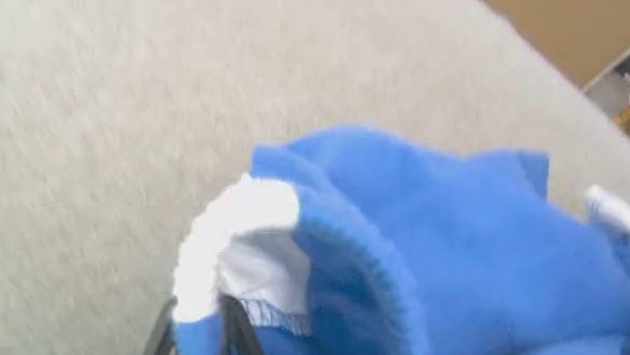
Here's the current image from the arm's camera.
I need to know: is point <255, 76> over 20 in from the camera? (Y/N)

N

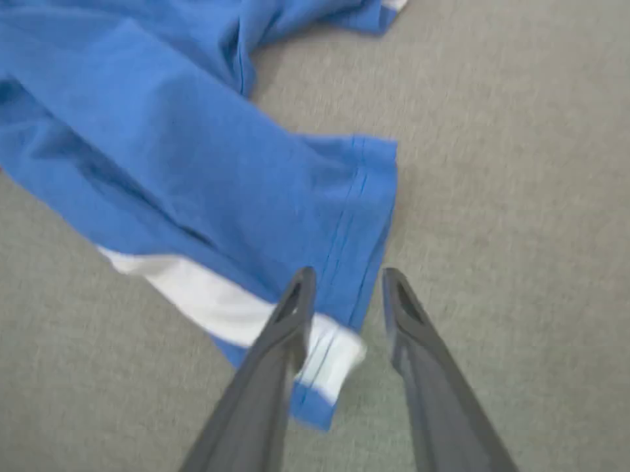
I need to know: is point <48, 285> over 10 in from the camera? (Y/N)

N

